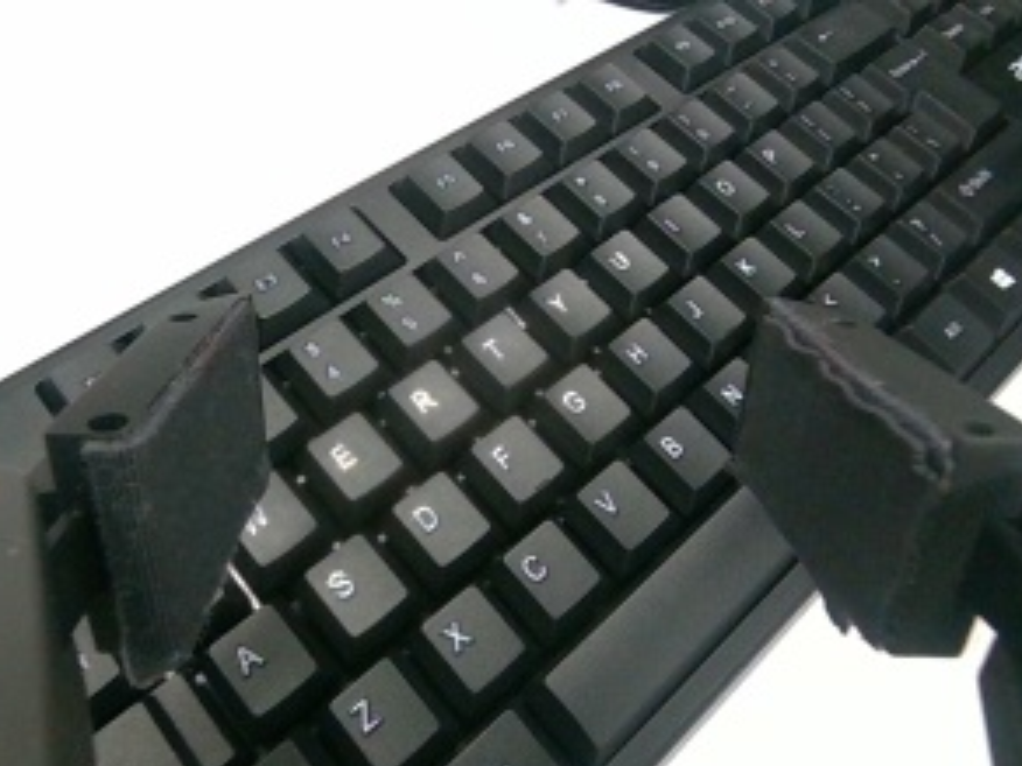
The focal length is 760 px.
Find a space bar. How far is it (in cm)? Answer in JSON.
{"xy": [617, 673], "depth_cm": 12.8}
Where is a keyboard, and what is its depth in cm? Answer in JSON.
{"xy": [519, 582], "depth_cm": 13.3}
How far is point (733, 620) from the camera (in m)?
0.14
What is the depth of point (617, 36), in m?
0.24
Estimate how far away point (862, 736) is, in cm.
14.5
